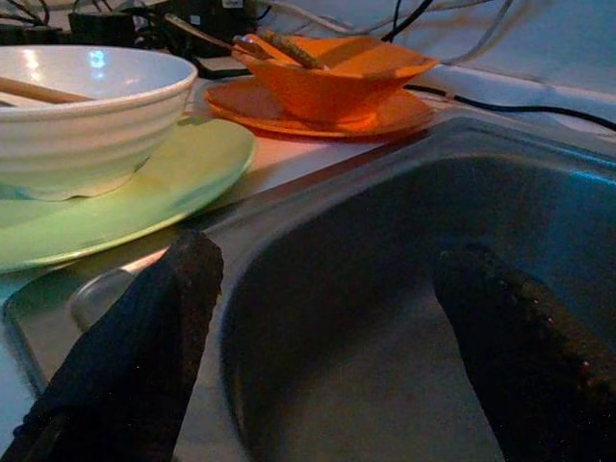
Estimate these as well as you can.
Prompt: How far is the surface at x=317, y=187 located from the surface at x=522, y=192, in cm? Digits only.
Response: 19

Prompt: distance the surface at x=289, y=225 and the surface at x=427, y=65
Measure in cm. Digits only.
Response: 19

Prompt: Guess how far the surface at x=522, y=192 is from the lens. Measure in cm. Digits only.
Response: 33

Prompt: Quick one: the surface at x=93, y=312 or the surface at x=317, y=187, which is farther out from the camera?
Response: surface at x=317, y=187

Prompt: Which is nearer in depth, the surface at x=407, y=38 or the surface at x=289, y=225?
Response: surface at x=289, y=225

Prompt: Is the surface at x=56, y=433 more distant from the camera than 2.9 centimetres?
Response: Yes

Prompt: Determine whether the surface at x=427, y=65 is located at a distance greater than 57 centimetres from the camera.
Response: No

